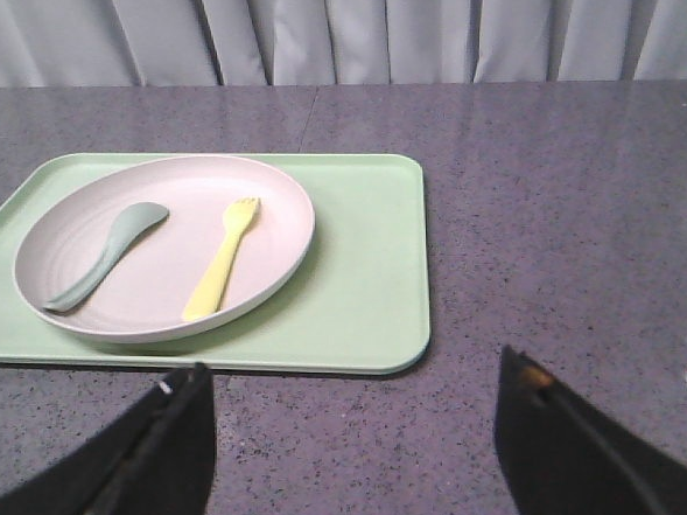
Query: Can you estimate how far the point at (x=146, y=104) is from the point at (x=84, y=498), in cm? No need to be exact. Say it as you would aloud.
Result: Seventy centimetres
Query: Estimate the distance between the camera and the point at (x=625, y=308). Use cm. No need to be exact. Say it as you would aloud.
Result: Forty centimetres
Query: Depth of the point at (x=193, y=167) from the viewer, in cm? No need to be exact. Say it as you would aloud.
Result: Fifty-three centimetres
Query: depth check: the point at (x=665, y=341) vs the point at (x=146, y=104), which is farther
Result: The point at (x=146, y=104)
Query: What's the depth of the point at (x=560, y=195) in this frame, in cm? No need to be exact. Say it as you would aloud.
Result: Fifty-one centimetres
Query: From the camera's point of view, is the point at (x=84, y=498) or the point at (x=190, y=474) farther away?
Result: The point at (x=190, y=474)
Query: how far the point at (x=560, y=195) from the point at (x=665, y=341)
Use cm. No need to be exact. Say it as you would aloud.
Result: Seventeen centimetres
